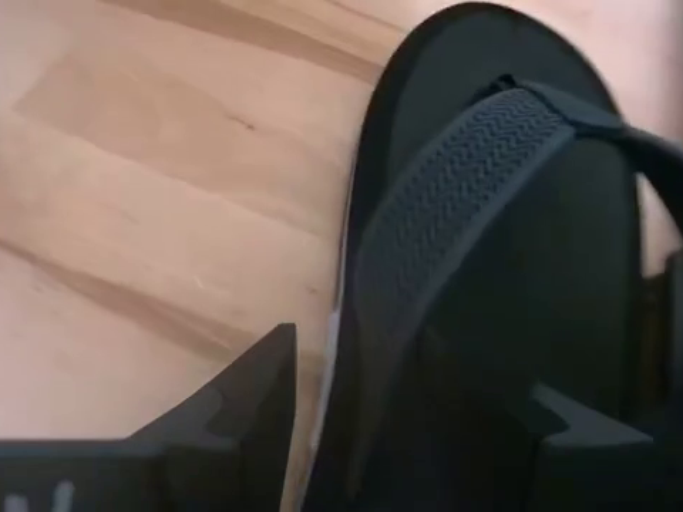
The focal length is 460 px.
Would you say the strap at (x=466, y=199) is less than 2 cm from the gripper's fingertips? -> No
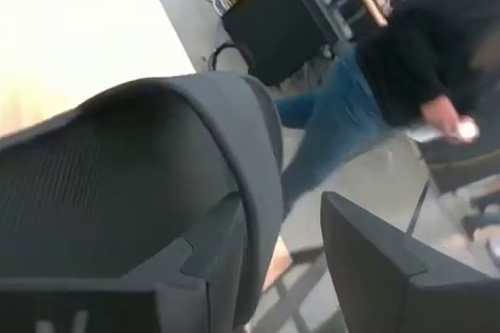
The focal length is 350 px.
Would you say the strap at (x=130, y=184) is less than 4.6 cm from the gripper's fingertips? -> No
